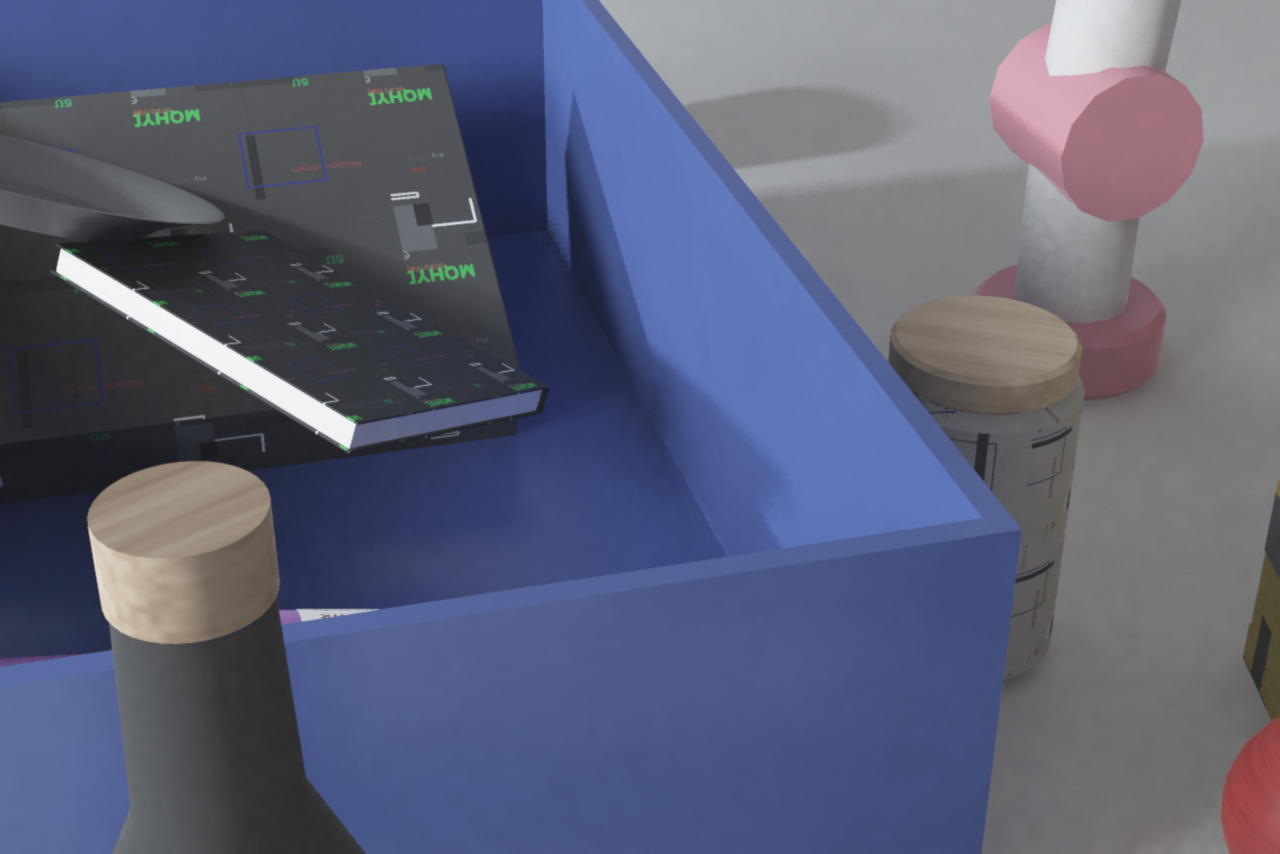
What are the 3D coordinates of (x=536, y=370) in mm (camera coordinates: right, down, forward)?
(-53, -29, 985)

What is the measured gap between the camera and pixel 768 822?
58.8cm

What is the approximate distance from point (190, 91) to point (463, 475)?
9.70 inches

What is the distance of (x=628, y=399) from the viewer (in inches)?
37.77

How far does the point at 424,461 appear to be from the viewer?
0.908 metres

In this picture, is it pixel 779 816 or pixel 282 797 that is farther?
pixel 779 816

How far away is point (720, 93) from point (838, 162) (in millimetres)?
141

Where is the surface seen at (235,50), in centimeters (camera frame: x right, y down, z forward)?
(-21.5, -20.0, 103.1)

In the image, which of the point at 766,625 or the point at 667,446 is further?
the point at 667,446

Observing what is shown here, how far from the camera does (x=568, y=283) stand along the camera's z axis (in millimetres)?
1071

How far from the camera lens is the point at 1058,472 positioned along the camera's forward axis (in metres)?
0.723

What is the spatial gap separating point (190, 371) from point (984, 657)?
43.3 centimetres

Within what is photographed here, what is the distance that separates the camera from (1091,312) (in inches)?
37.81

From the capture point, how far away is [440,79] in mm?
990

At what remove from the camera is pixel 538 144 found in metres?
1.103

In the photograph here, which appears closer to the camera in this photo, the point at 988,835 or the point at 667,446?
the point at 988,835

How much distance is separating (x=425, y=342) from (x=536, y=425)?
12.0 cm
